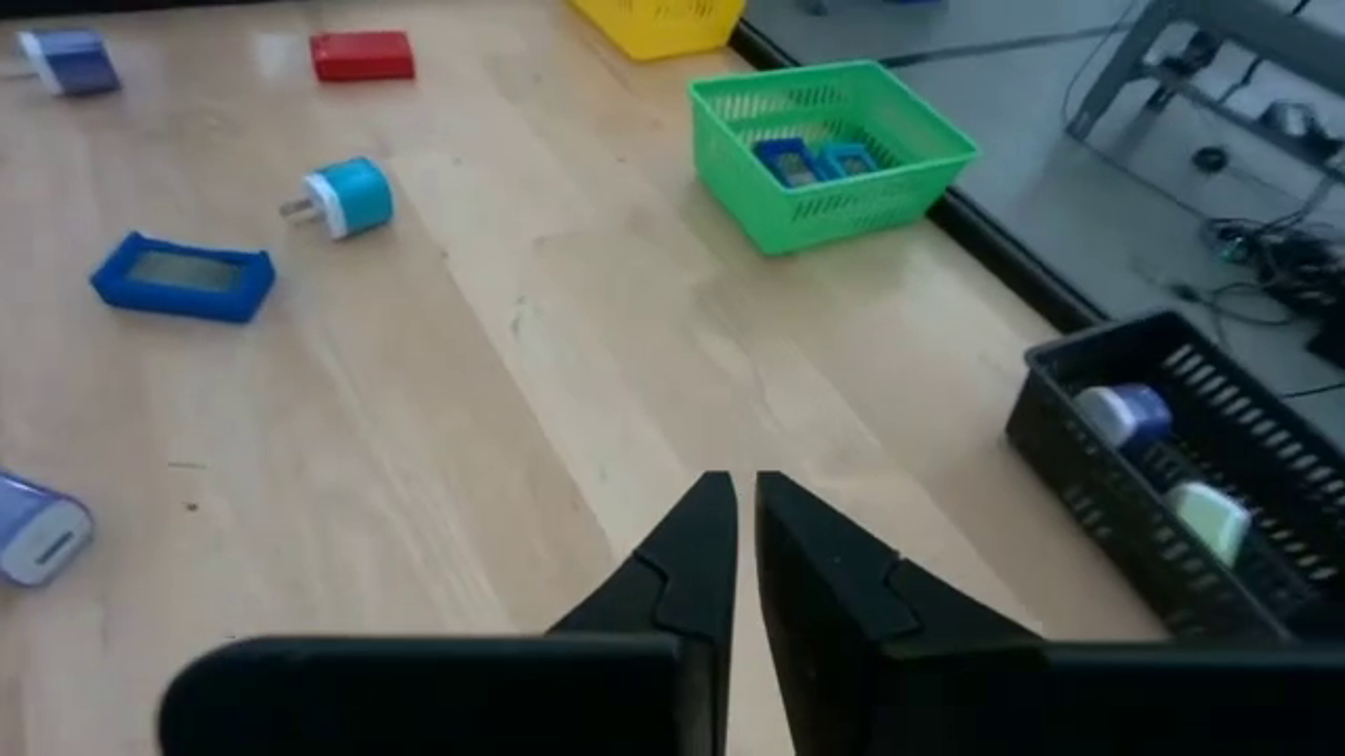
In reality, the green tray is 0.165 m wide.
The z-distance from the camera to the blue-and-white plug at column 347, row 200 is 0.340 m.
